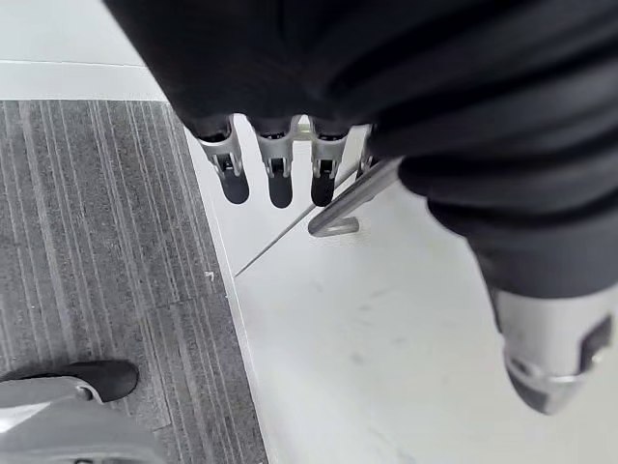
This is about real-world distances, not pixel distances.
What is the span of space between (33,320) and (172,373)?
0.789 ft

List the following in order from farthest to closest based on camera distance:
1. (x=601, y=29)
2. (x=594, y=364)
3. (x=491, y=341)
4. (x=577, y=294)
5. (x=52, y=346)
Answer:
1. (x=52, y=346)
2. (x=491, y=341)
3. (x=594, y=364)
4. (x=577, y=294)
5. (x=601, y=29)

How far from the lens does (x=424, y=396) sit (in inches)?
6.34

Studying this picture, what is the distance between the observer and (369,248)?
17.5 cm

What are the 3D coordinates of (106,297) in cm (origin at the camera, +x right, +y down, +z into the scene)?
(-37.9, 11.0, 53.0)

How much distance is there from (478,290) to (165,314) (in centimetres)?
57.7

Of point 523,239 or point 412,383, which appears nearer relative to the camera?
point 523,239

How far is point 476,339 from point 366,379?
0.348ft

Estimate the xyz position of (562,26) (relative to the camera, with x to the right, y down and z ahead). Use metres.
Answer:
(0.035, -0.030, 0.041)

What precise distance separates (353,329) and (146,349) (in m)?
0.489

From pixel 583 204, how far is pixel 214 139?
0.380 ft

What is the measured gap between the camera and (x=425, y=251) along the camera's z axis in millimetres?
140

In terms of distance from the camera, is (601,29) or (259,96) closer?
(601,29)

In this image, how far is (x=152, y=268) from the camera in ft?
1.855

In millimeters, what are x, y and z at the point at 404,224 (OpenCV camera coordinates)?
(44, -6, 149)

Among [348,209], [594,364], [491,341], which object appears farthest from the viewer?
[348,209]

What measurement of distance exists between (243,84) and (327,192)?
10.0cm

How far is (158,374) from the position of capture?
20.98 inches

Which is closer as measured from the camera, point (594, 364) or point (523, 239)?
point (523, 239)

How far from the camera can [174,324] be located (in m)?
0.560

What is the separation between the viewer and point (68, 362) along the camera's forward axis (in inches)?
19.31

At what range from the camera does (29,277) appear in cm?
49.3

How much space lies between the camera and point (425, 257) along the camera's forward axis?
0.463 feet
